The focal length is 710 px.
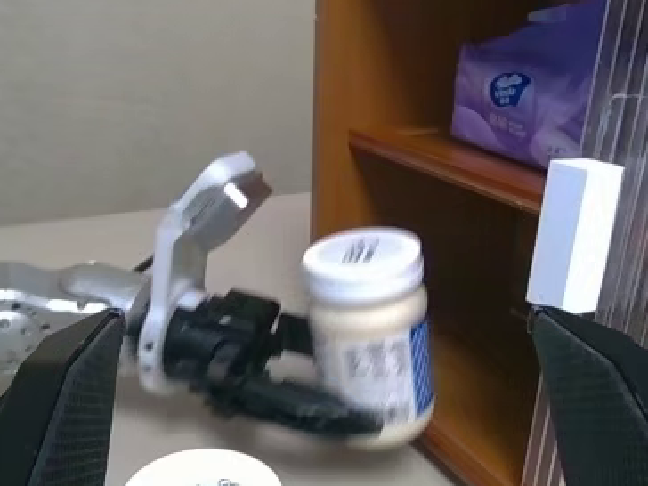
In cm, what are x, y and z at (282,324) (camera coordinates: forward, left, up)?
(35.9, 2.2, -4.2)

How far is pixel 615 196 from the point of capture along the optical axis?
0.785ft

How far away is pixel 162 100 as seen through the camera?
0.92m

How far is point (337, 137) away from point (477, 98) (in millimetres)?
82

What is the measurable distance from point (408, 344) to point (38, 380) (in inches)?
9.46

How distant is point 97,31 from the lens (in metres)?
0.87

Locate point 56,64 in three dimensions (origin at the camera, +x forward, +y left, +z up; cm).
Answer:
(86.6, 33.3, 22.2)

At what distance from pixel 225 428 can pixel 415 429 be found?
0.11 meters

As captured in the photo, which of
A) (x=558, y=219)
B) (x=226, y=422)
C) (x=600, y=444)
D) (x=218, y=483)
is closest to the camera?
(x=600, y=444)

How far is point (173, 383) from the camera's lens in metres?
0.34

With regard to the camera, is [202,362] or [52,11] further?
[52,11]

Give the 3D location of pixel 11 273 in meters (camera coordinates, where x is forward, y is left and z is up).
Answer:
(0.350, 0.160, -0.015)

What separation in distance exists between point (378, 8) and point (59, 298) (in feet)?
0.74

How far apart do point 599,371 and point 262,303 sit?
277 millimetres

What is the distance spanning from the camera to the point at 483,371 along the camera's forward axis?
16.04 inches

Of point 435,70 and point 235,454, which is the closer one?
point 235,454

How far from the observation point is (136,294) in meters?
0.35

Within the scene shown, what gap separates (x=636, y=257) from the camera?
0.24 meters

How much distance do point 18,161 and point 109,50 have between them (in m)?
0.18

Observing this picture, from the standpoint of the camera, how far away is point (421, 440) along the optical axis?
374 mm

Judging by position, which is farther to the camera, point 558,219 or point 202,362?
point 202,362

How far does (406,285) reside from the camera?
0.30 metres

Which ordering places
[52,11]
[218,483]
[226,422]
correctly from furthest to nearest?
1. [52,11]
2. [226,422]
3. [218,483]
